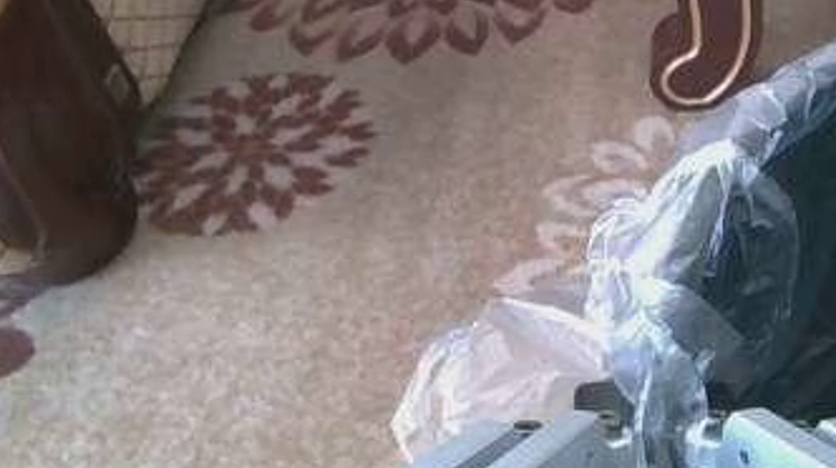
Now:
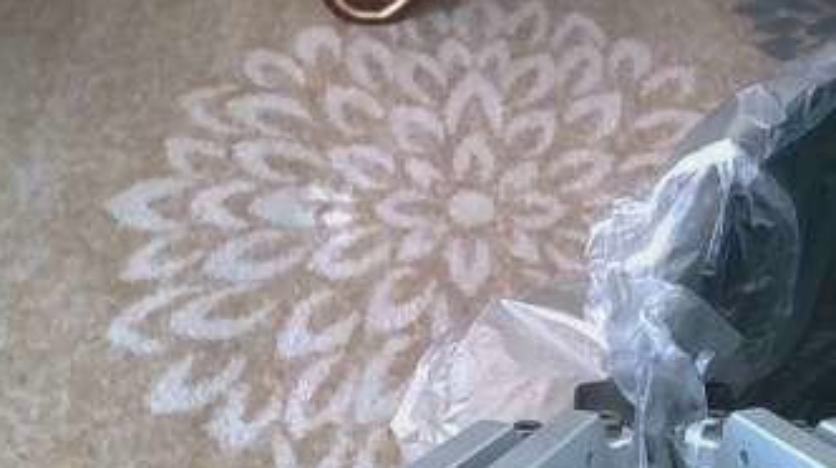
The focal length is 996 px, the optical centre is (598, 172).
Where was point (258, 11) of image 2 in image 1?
[596, 108]
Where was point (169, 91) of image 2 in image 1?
[533, 184]
